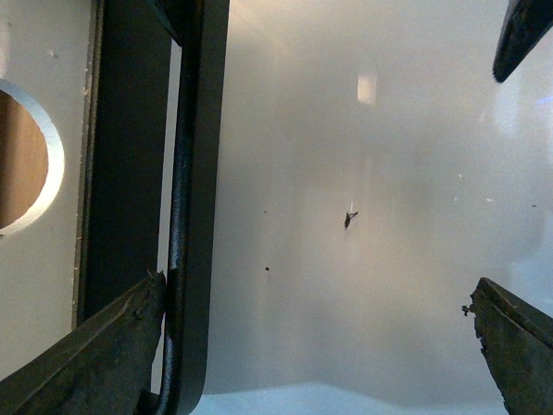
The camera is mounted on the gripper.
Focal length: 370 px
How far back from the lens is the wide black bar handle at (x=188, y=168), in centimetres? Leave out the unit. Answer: 9.4
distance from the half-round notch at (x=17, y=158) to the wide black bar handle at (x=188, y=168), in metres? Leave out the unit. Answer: 0.167
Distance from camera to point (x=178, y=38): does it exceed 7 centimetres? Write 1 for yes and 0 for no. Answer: 1
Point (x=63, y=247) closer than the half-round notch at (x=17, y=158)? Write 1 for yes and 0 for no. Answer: 1
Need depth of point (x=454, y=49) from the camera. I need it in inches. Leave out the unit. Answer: 8.9
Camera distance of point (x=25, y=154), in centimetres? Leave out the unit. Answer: 20.4
